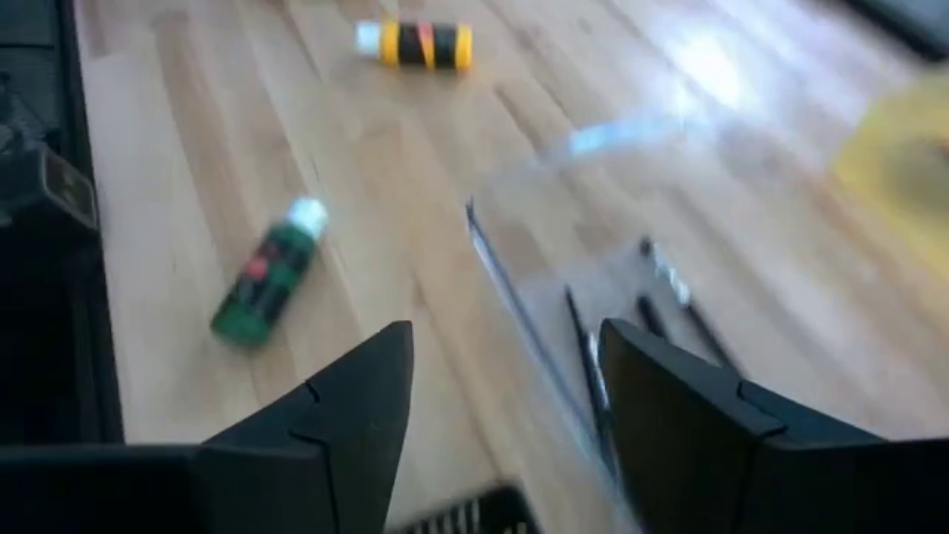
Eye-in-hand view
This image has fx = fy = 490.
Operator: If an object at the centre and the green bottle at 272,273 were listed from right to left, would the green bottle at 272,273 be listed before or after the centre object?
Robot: after
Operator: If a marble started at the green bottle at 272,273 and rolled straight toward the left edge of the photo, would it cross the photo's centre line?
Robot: no
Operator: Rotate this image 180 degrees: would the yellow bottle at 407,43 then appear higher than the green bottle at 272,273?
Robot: no
